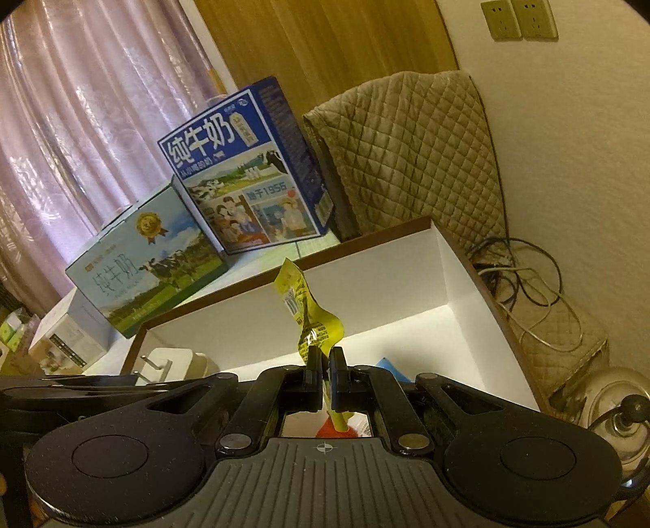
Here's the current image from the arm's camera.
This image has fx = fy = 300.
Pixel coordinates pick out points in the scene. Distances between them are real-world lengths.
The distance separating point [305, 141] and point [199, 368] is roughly 43 cm.
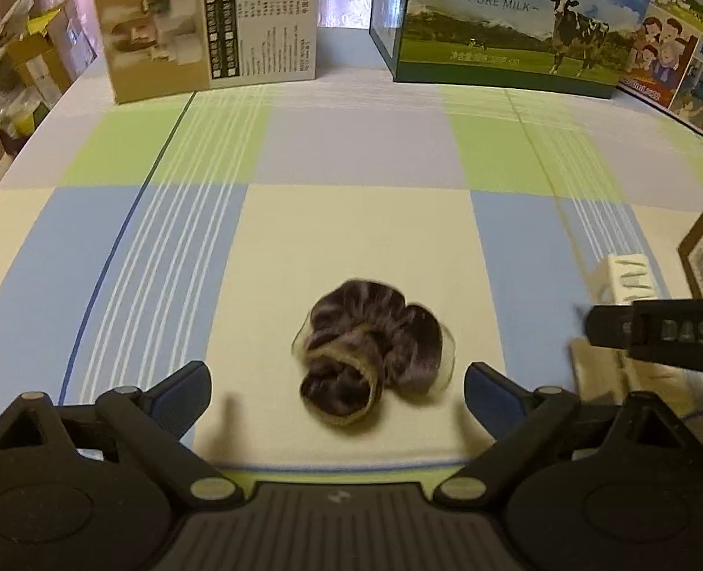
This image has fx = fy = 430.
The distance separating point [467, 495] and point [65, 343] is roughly 21 cm.
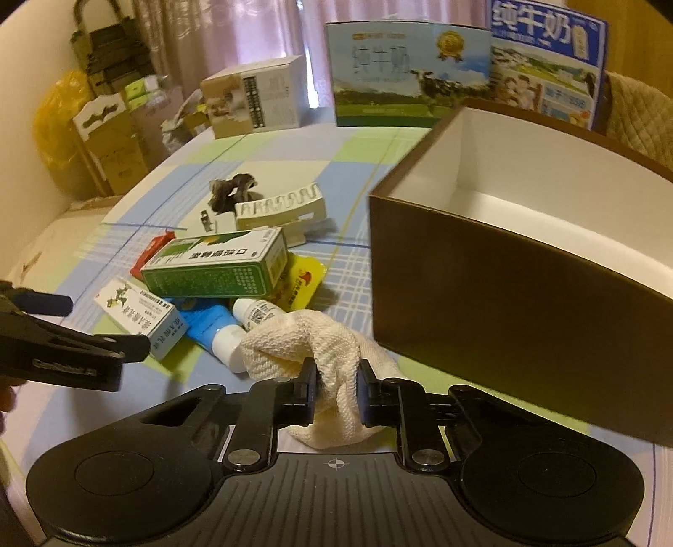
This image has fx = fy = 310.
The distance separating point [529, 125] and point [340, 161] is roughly 26 cm.
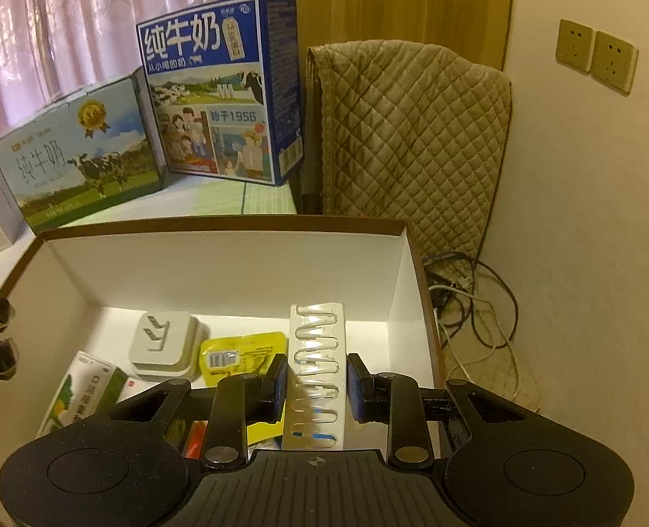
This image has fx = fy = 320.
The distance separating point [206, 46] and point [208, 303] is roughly 33 cm.
